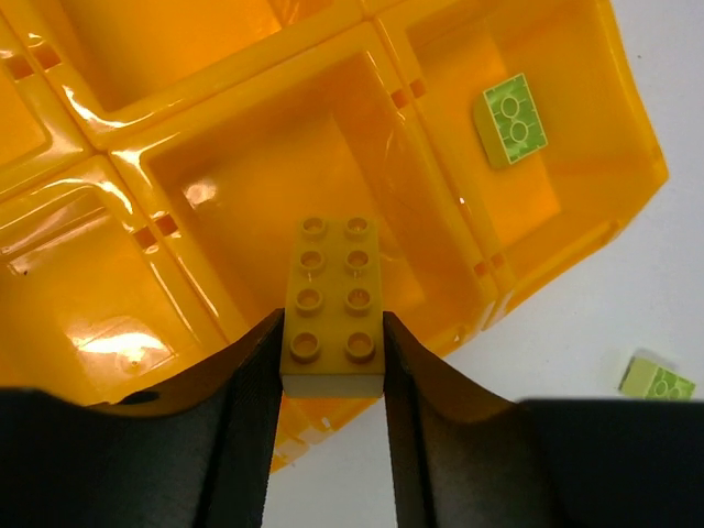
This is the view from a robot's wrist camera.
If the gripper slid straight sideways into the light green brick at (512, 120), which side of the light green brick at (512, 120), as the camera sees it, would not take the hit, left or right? Right.
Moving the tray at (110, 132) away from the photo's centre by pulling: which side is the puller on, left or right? Left.
